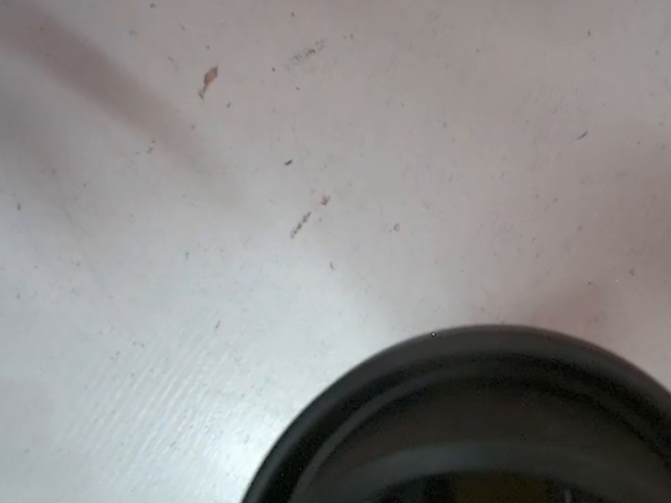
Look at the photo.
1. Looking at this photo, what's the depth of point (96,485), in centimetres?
23.9
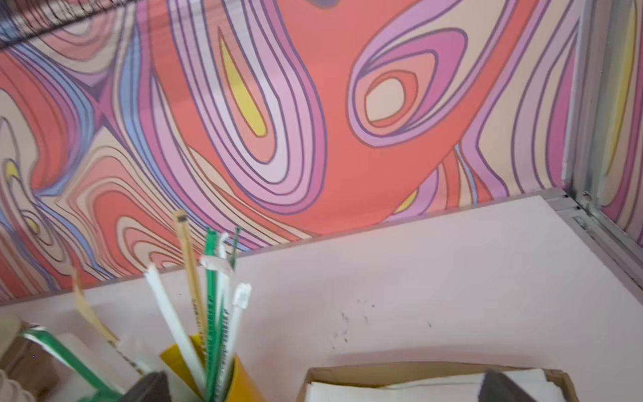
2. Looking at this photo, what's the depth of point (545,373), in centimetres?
25.9
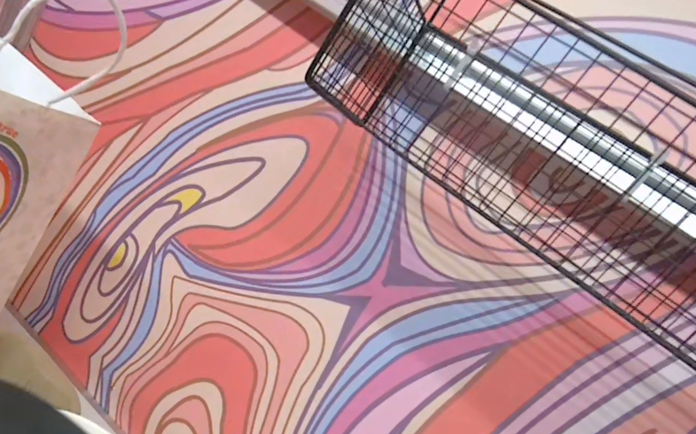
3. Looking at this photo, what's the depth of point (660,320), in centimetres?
54.5
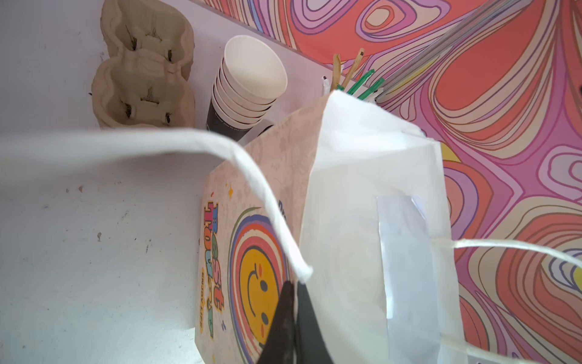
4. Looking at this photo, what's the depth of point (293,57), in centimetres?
60.6
